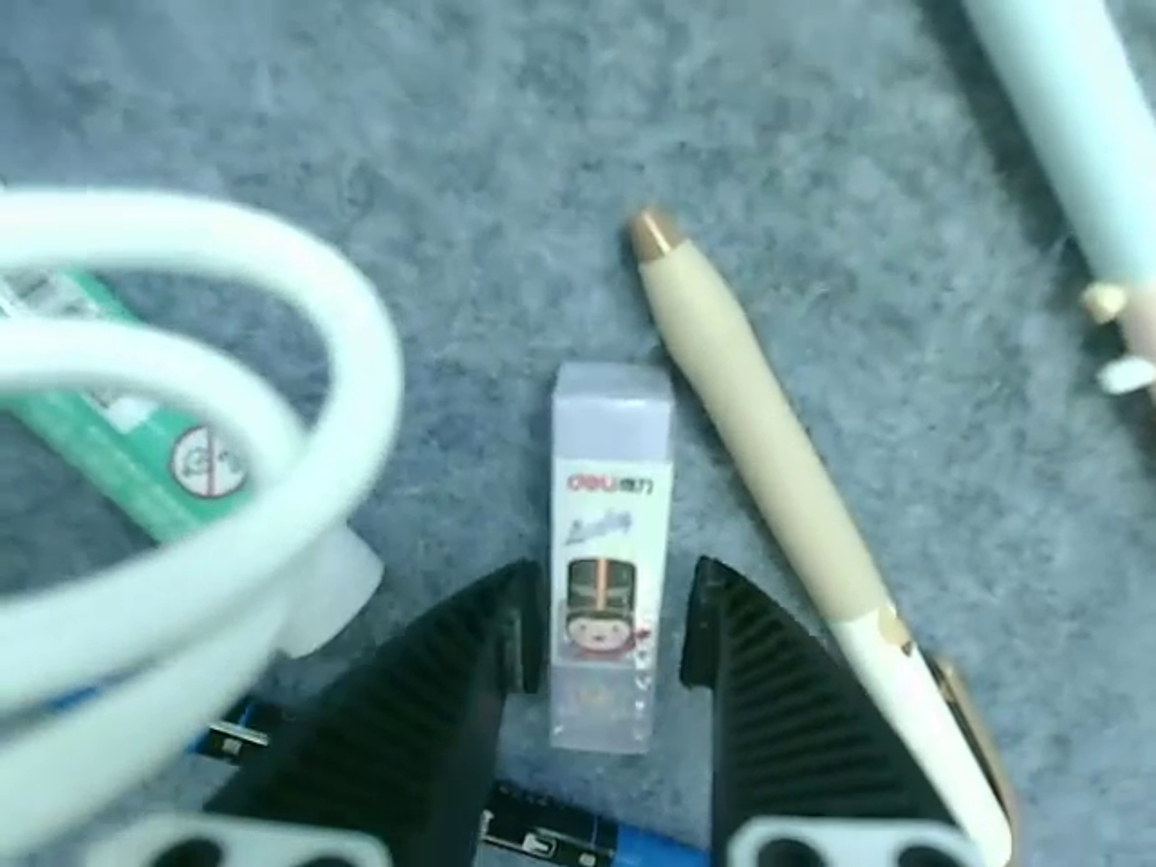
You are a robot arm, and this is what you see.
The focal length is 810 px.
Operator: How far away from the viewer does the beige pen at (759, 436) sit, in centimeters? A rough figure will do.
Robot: Looks like 11 centimeters.
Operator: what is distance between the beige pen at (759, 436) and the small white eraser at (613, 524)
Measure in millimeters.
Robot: It's about 24 millimeters.
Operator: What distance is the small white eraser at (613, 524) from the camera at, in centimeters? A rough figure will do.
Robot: Looks like 11 centimeters.
